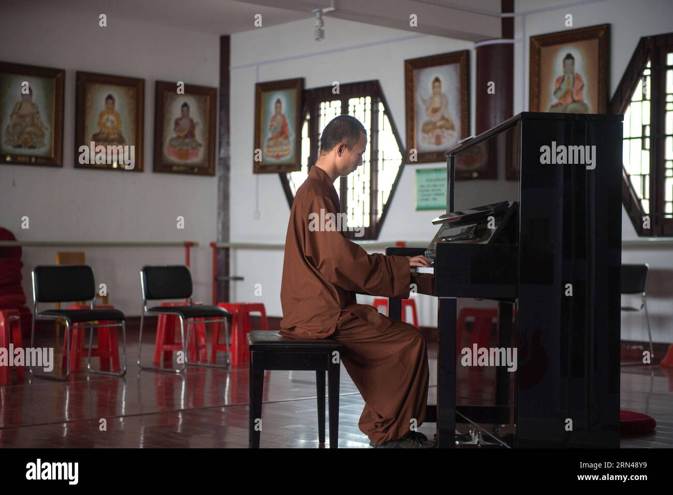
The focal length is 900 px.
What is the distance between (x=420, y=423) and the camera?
11.9 ft

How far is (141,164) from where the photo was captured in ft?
31.0

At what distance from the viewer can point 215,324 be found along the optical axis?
7.12 metres

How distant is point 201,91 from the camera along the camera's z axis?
988 centimetres

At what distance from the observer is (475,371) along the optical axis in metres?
6.42

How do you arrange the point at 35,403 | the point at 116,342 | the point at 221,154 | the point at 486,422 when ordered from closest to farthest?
the point at 486,422
the point at 35,403
the point at 116,342
the point at 221,154

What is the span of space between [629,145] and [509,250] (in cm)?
448

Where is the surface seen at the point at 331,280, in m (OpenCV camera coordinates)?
(-0.02, 0.13, 3.51)

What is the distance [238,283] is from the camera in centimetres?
1007

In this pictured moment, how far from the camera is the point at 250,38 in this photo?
389 inches

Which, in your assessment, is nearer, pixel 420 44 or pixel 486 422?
pixel 486 422

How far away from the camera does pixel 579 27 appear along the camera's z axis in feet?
24.6

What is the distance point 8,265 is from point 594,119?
6.13 m

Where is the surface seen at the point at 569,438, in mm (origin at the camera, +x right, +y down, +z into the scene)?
(840, 690, 3234)

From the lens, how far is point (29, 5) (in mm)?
8633

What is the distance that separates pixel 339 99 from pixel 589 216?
6080mm

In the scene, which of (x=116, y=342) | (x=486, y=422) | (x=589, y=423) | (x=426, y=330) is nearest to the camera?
(x=589, y=423)

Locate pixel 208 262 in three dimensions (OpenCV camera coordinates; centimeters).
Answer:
(-144, 16, 1009)

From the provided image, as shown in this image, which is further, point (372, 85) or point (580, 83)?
point (372, 85)

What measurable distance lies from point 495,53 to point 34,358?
4.63m

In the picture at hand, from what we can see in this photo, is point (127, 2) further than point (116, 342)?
Yes

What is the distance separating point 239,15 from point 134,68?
1.24 m

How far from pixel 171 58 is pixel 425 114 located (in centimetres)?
300
